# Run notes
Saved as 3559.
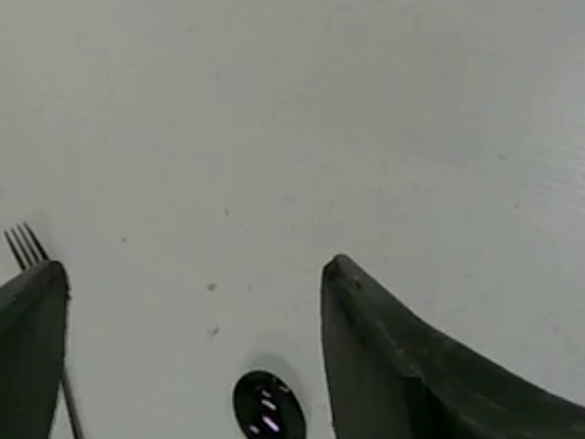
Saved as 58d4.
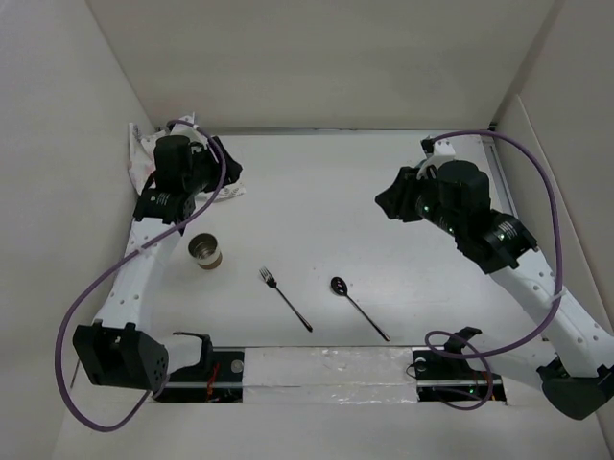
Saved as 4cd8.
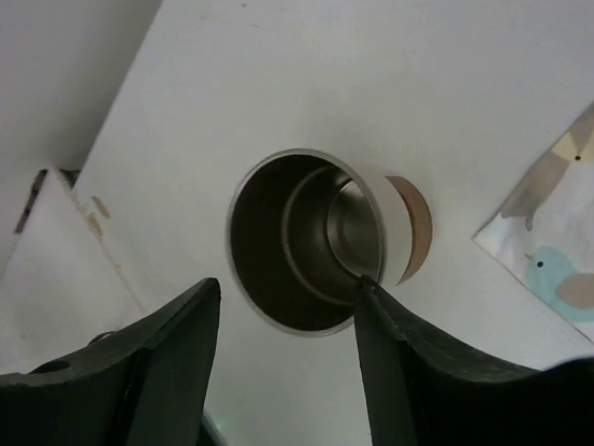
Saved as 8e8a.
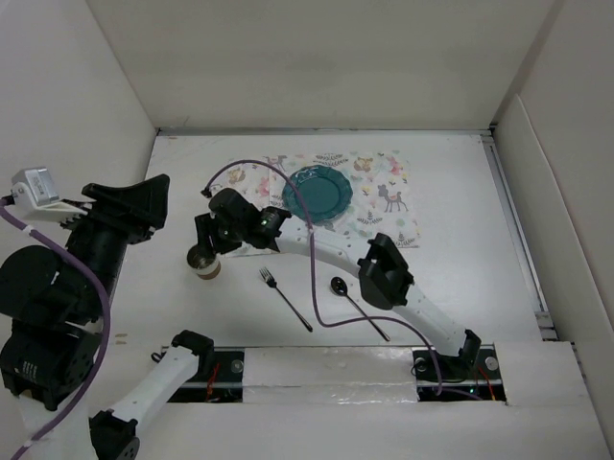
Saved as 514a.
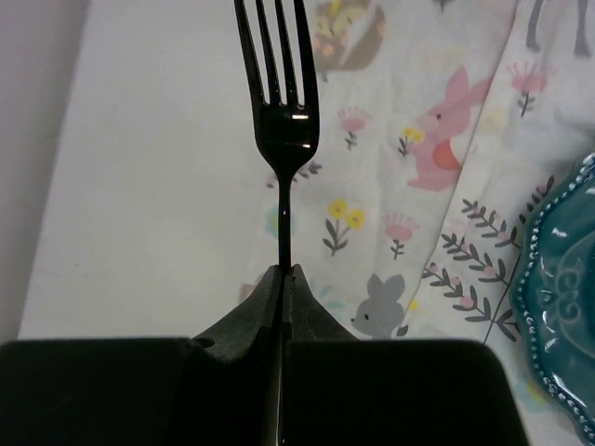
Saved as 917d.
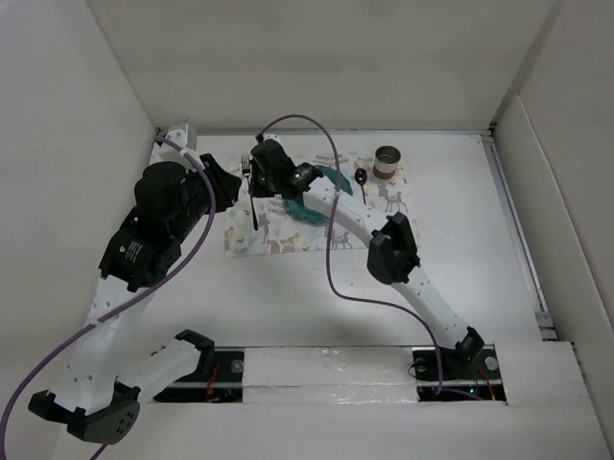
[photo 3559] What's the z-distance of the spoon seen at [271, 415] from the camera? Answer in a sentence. I'd estimate 43.8 cm.
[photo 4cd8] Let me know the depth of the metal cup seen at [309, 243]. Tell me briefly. 23.0 cm from the camera.
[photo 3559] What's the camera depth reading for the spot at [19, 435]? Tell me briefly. Estimated at 11.4 cm.
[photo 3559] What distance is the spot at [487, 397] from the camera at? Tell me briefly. 8.4 cm, roughly.
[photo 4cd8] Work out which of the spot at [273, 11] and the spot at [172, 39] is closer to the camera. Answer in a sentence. The spot at [273, 11] is in front.
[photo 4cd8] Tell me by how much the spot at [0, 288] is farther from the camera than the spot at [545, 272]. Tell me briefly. Something like 31.5 cm.
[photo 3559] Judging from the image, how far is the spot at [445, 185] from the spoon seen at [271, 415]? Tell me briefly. Looks like 15.9 cm.
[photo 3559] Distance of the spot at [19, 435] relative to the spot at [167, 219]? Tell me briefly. 39.1 cm or so.
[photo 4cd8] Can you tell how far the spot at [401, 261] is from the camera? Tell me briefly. Estimated at 19.1 cm.
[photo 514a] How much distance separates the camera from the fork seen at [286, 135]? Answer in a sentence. It's about 12.9 cm away.
